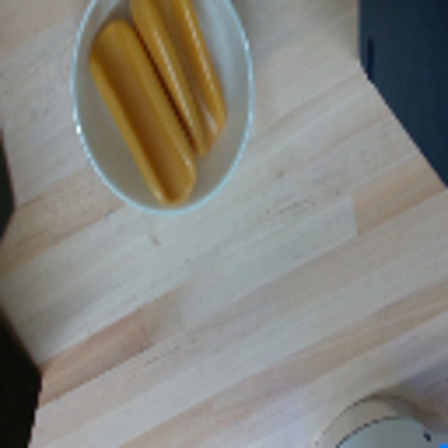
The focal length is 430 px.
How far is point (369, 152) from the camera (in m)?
0.357
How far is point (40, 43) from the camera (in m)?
0.294
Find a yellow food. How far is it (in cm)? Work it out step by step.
Location: (124, 75)
Edges: (121, 125), (168, 102)
Span in the image = sqrt((168 - 121)^2 + (125 - 102)^2) = 52 px
Physical span: about 3.2 cm
Distance = focal length * physical span / span in the image = 430 * 3.2 / 52 = 26.5 cm
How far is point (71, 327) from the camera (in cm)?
39.1
